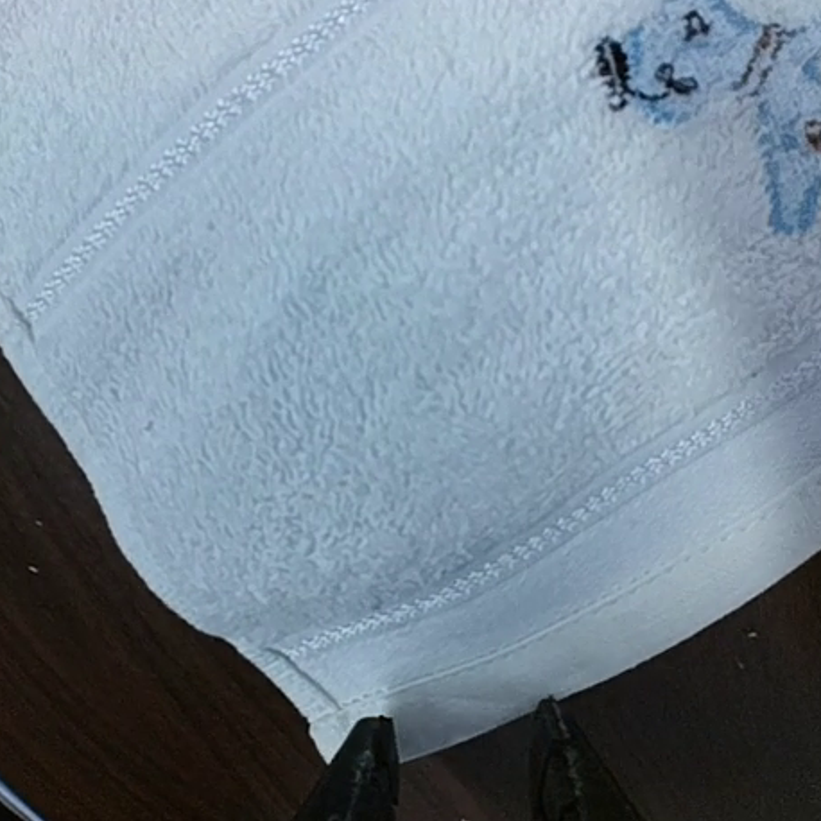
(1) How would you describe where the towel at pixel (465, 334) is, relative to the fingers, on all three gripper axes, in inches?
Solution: left by 0.0, up by 2.6, forward by 0.5
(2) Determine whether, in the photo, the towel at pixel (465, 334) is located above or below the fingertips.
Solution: above
